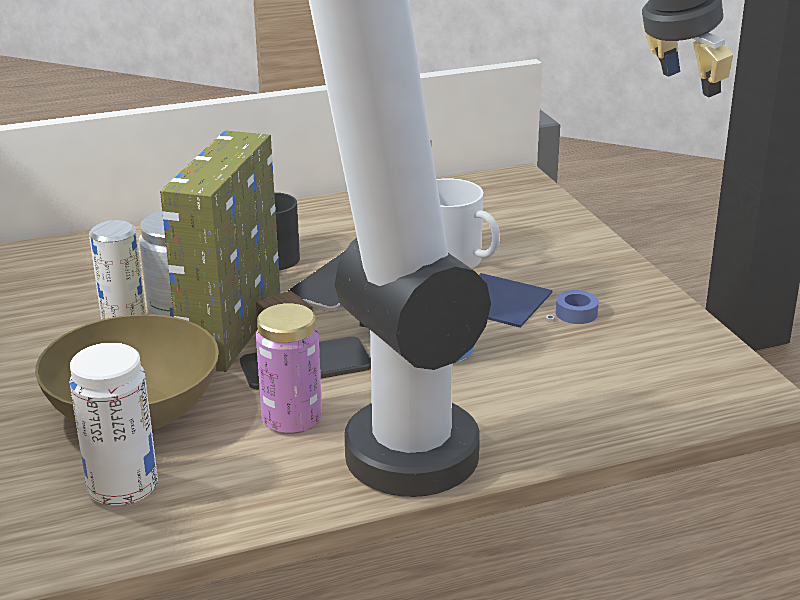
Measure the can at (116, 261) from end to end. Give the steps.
Actual size ~ 11.2 cm
Opposite edges: (111, 220), (123, 315)
Size in pixels = sqrt((123 - 111)**2 + (315 - 220)**2) = 96 px
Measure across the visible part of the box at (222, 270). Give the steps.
Actual size ~ 26.3 cm
Opposite edges: (214, 140), (228, 368)
Size in pixels = sqrt((228 - 214)**2 + (368 - 140)**2) = 228 px
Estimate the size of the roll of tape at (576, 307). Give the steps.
Actual size ~ 4.9 cm
Opposite edges: (556, 307), (597, 307)
Size in pixels = 597 - 556 = 41 px
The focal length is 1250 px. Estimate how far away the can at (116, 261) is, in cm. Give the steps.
Depth = focal length * actual size / size in pixels = 1250 * 11.2 / 96 = 145.8 cm
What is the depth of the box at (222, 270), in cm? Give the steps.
Depth = focal length * actual size / size in pixels = 1250 * 26.3 / 228 = 144.2 cm
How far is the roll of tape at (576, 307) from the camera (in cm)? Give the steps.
Depth = focal length * actual size / size in pixels = 1250 * 4.9 / 41 = 149.4 cm
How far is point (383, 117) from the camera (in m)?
1.037
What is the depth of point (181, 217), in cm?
133.6
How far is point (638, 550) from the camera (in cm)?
210.9
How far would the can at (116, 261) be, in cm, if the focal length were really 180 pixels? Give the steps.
Depth = focal length * actual size / size in pixels = 180 * 11.2 / 96 = 21.0 cm
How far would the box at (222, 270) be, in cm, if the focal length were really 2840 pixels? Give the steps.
Depth = focal length * actual size / size in pixels = 2840 * 26.3 / 228 = 327.6 cm
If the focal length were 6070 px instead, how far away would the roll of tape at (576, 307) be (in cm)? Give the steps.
Depth = focal length * actual size / size in pixels = 6070 * 4.9 / 41 = 725.4 cm
